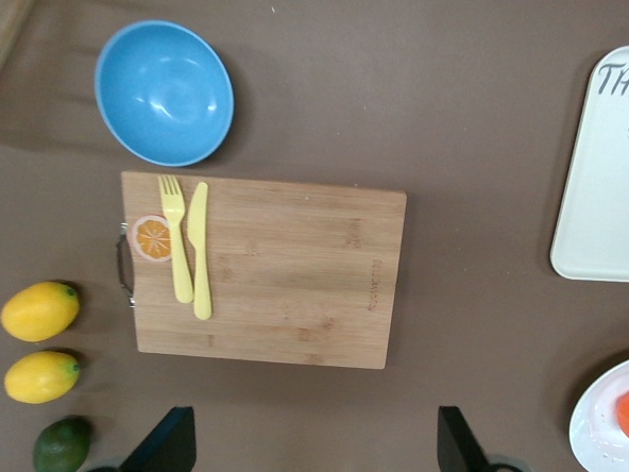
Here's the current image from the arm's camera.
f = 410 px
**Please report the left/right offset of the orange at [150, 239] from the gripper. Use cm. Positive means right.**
-22.0

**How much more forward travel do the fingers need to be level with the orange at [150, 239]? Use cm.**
33.0

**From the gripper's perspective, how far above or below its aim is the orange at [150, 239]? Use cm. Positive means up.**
5.7

